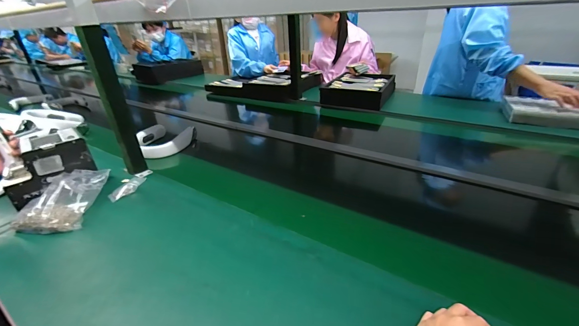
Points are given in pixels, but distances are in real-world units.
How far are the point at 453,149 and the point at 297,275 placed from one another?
128.3 cm

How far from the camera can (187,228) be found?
1.972 ft

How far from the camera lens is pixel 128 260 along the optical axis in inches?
20.33

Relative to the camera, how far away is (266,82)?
1.649 metres

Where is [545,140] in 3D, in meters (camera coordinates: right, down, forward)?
(1.011, -0.089, 1.085)

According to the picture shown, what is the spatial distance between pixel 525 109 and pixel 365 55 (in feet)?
3.067

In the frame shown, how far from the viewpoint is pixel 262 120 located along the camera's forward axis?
233.8 cm

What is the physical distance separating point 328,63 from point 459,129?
917 millimetres

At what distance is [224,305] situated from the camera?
43.0cm

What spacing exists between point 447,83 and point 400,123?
35.1cm

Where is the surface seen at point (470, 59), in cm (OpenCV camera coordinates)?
(78.3, -45.0, 119.2)

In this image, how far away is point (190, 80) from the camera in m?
2.316

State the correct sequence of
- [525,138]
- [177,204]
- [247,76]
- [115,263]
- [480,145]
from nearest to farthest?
[115,263] < [177,204] < [525,138] < [480,145] < [247,76]

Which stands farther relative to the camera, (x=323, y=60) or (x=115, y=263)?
(x=323, y=60)

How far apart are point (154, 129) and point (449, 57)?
1.350 meters

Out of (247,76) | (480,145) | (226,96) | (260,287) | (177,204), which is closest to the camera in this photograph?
(260,287)

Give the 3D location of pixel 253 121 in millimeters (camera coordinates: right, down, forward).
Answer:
(-310, -358, 2353)

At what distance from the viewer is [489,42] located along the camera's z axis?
3.626 ft

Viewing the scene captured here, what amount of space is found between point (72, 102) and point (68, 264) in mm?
1461

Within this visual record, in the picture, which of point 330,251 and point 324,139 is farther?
point 324,139

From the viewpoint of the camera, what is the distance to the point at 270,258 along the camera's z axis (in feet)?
1.641

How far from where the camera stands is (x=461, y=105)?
1363mm

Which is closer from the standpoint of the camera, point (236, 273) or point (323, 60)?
point (236, 273)
